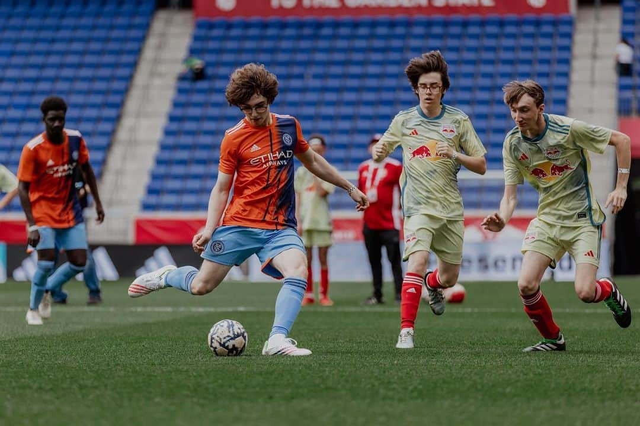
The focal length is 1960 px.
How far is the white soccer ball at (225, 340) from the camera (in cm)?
1274.2
